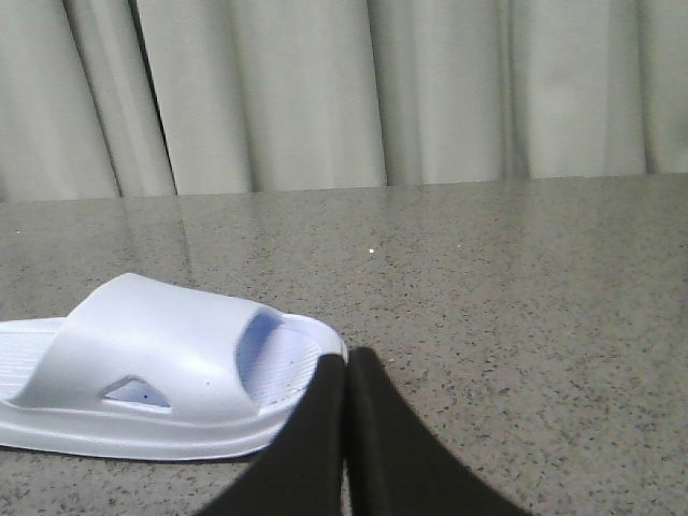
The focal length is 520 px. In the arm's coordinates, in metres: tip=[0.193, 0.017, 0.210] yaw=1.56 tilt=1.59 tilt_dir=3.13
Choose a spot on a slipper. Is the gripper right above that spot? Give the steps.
Slipper: at (162, 371)
Going straight down, the gripper lands: below the image
Error right in the image ≈ -0.084 m
Error up in the image ≈ 0.097 m
Image right, in the arm's axes = (cos(yaw), sin(yaw)) = (cos(1.56), sin(1.56)) = (0.011, 1.000)
Image up, in the arm's axes = (-sin(yaw), cos(yaw)) = (-1.000, 0.011)
Move = error right · image right + error up · image up = -0.084 · (0.011, 1.000) + 0.097 · (-1.000, 0.011) = (-0.098, -0.083) m
Target = tip + move = (0.193, 0.017) + (-0.098, -0.083) = (0.095, -0.066) m
Length of the move = √((-0.098)² + (-0.083)²) = 0.128 m
Lined up (within 0.02 m)? 0.128 ≥ 0.02, so no
